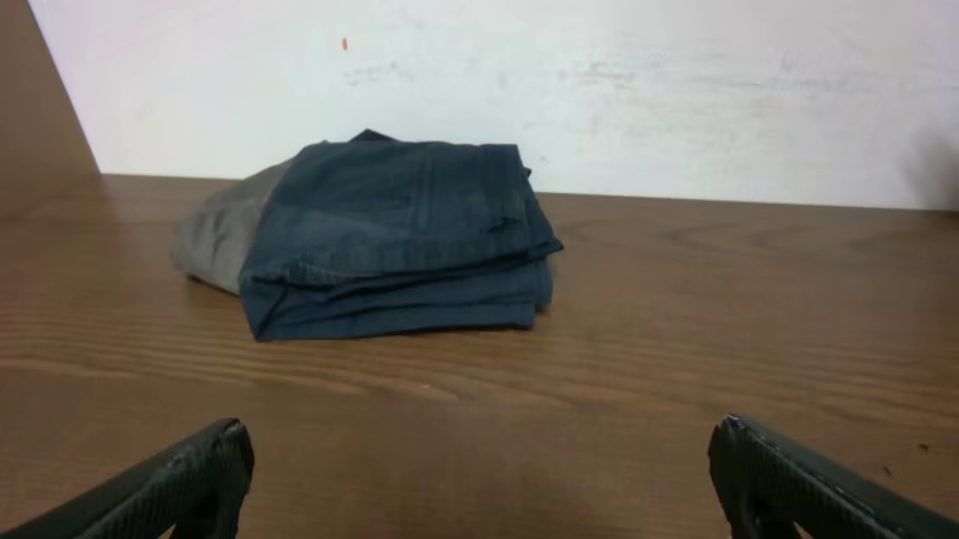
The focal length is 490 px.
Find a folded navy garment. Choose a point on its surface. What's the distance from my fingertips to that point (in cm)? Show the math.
Where the fingertips would meet: at (478, 443), depth ≈ 9.5 cm
Folded navy garment: at (397, 234), depth ≈ 40.0 cm
Ahead = object depth - fingertip depth = 40.0 - 9.5 = 30.5 cm
Right of the fingertips ≈ -6.9 cm
Down from the fingertips ≈ -6.4 cm
Total distance = sqrt(ahead^2 + right^2 + down^2) = sqrt(30.5^2 + (-6.9)^2 + (-6.4)^2) = 31.9 cm
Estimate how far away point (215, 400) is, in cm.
31.2
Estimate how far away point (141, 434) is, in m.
0.288
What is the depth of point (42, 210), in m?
0.538
